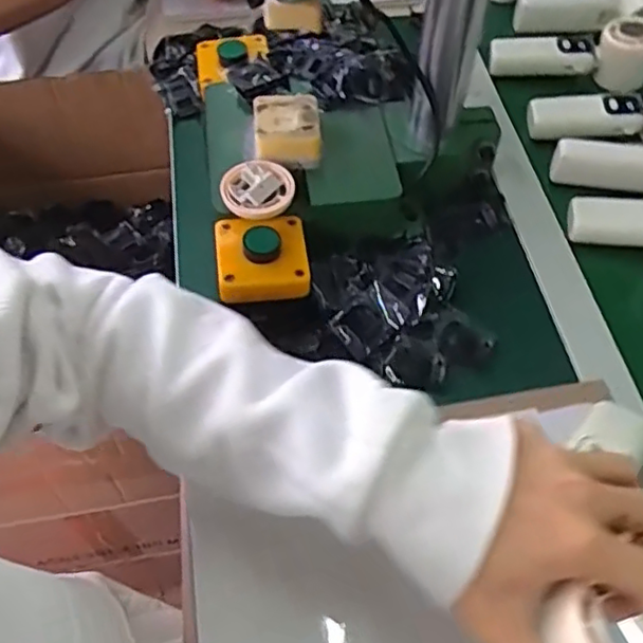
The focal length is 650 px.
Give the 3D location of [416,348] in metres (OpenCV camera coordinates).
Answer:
(0.074, 0.021, 0.506)

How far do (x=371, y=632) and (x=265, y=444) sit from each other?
0.539 ft

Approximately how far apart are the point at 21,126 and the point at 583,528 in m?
0.792

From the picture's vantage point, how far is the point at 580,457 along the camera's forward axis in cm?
32.7

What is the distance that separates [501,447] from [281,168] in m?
0.302

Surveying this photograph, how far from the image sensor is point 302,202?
0.522m

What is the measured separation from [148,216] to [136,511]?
1.320ft

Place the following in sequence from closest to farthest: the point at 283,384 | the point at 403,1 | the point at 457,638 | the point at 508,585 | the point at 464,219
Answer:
1. the point at 508,585
2. the point at 283,384
3. the point at 457,638
4. the point at 464,219
5. the point at 403,1

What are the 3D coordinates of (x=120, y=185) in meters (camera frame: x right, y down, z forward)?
(-0.269, -0.182, 0.880)

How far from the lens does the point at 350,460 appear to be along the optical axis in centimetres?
29.7

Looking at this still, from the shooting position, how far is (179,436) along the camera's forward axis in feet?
1.085

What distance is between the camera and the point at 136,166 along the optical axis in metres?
0.874

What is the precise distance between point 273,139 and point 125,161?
16.08 inches

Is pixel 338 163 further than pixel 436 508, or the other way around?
pixel 338 163

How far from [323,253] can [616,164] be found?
284 millimetres

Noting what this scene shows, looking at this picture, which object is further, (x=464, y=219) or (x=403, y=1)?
(x=403, y=1)

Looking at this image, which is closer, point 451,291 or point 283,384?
point 283,384

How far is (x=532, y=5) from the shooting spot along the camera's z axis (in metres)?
0.723

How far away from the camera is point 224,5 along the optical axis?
760mm

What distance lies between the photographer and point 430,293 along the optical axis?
0.518m

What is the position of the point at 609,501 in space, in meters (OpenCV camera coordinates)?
(0.134, 0.084, 0.301)

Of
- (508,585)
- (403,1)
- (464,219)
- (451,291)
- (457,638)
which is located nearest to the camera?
(508,585)

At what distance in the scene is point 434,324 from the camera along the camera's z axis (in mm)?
513
